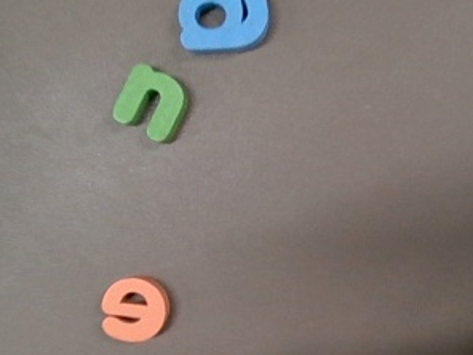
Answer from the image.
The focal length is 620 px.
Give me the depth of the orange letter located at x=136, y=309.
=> ~24.2 centimetres
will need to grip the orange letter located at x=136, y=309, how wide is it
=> ~2.6 centimetres
